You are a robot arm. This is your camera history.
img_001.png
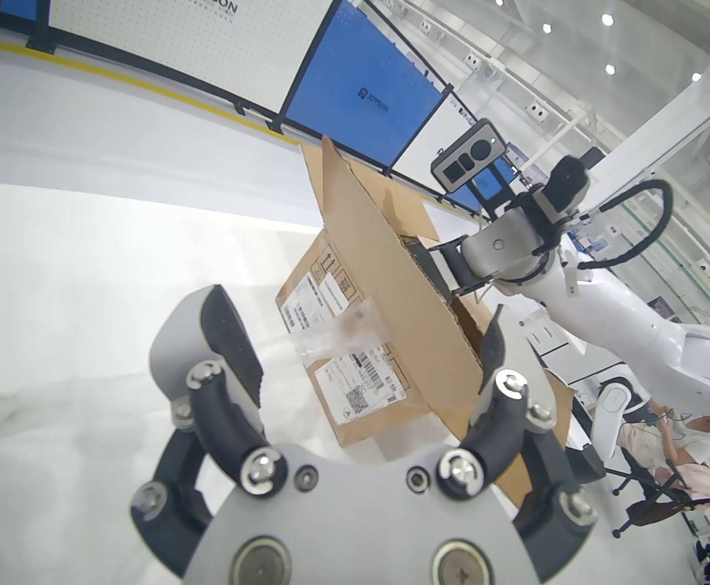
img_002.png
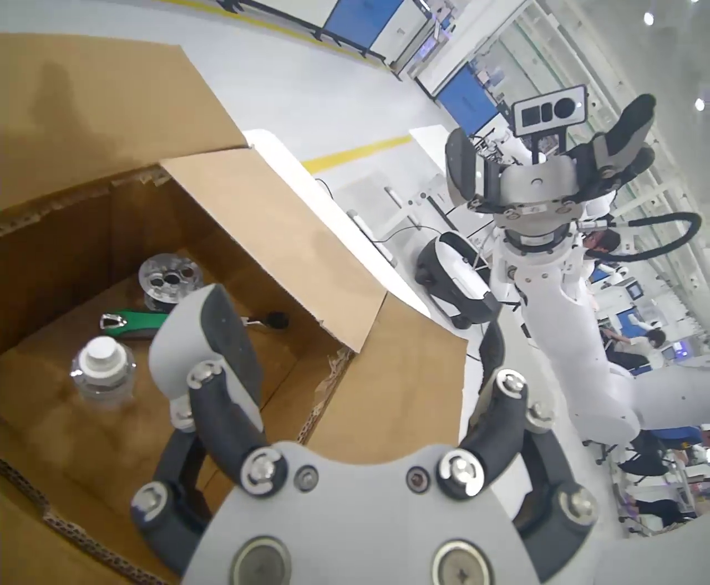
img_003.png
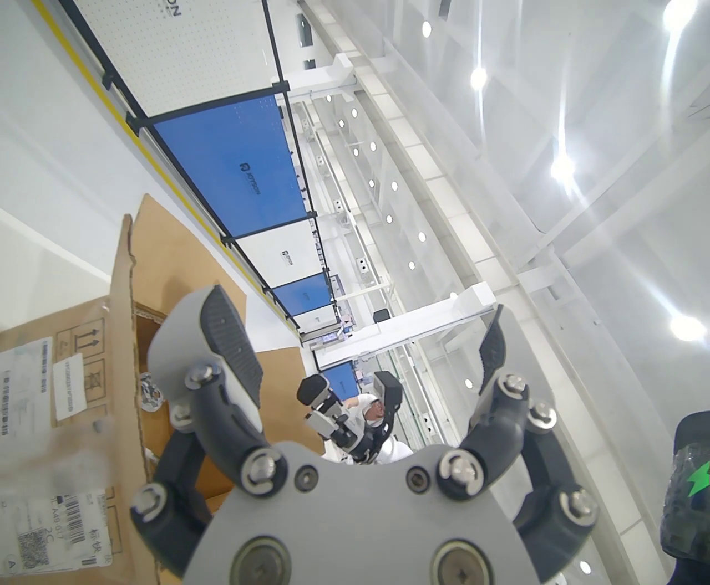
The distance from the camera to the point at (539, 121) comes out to 13 ft.
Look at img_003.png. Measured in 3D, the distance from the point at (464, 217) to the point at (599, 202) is 8 ft.
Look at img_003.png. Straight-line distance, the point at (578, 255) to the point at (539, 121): 7 ft.
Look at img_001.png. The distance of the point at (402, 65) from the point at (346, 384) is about 9 ft.
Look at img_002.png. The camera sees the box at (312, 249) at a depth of 1 ft.
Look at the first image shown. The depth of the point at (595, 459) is 5 ft.
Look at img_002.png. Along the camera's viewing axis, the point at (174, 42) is 5 ft out.
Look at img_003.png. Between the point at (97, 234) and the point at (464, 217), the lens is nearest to the point at (97, 234).
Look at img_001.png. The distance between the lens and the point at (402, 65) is 7 ft.
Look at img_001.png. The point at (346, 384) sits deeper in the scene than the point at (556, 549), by 1 ft.
